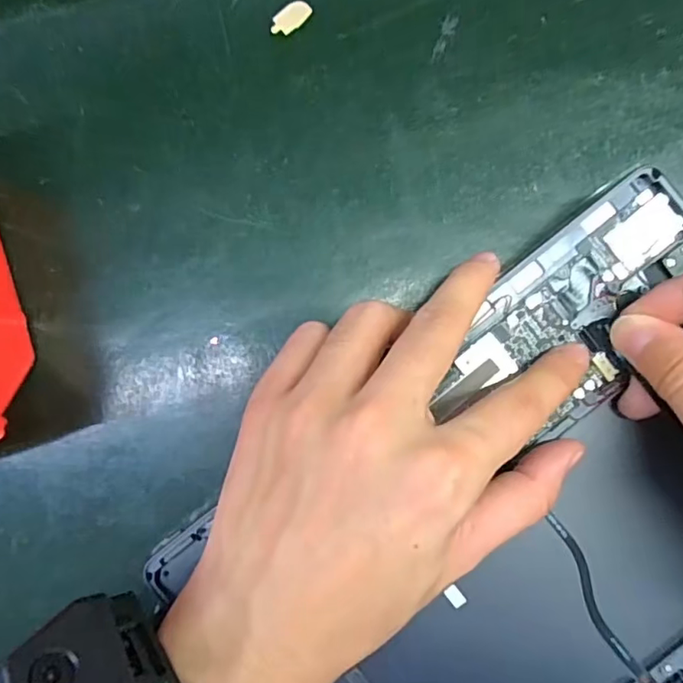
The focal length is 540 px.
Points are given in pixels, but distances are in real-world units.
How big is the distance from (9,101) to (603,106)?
0.27m

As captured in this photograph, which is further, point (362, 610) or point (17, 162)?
point (17, 162)

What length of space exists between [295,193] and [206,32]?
83 mm

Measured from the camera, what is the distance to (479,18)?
0.24 m

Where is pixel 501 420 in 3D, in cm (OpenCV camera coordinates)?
(5.1, 2.5, 17.2)

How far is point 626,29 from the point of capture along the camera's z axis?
242 mm

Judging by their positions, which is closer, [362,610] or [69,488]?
[362,610]

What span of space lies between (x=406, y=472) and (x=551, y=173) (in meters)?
0.16

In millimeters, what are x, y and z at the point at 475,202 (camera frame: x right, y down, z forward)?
(59, -62, 242)

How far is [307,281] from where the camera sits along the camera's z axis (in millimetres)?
243

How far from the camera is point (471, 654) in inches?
8.45

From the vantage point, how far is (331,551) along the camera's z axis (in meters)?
0.16

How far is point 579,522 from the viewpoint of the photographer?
233mm

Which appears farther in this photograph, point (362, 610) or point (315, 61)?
point (315, 61)

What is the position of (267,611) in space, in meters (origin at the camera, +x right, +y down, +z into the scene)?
(-0.022, 0.082, 0.163)

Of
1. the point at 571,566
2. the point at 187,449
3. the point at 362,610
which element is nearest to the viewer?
the point at 362,610

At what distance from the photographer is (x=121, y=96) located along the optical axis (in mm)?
249

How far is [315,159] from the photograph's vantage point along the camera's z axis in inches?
9.65

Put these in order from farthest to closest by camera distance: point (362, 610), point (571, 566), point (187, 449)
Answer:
point (187, 449) > point (571, 566) > point (362, 610)

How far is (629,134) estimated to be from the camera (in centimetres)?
24.0

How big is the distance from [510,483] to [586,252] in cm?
9.6

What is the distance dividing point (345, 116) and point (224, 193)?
64mm

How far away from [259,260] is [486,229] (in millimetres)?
102
